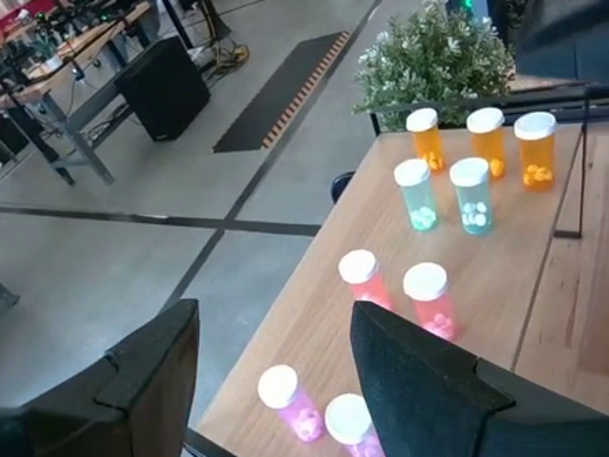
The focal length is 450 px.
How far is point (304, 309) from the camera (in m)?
0.392
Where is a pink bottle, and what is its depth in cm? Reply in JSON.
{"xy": [285, 398], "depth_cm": 26.9}
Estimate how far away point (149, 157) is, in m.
3.492
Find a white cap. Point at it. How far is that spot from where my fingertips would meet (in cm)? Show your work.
Where the fingertips would meet: at (284, 322), depth ≈ 11.0 cm
White cap: at (425, 281), depth ≈ 28.5 cm
Ahead = object depth - fingertip depth = 28.5 - 11.0 = 17.5 cm
Right of the fingertips ≈ 10.7 cm
Down from the fingertips ≈ 0.5 cm
Total distance = √(ahead² + right² + down²) = √(17.5² + 10.7² + 0.5²) = 20.5 cm
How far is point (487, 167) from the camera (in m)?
0.332
